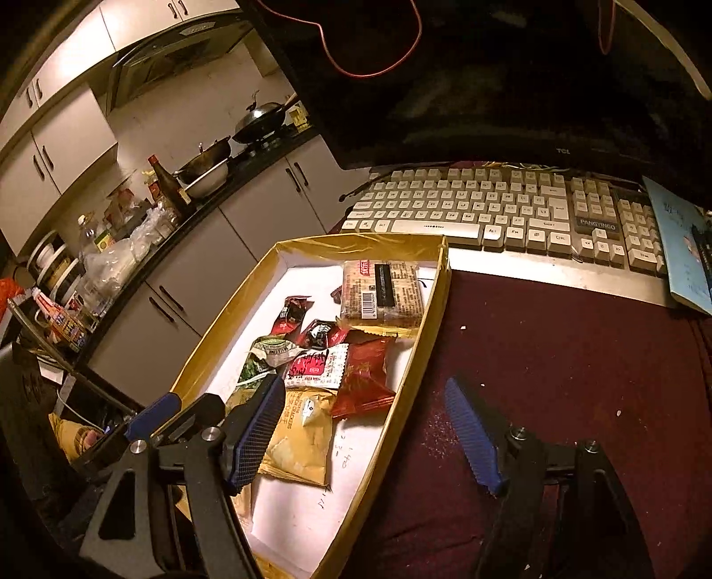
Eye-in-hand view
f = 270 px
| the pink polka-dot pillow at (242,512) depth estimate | Pink polka-dot pillow not found |
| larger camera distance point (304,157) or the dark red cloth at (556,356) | Point (304,157) |
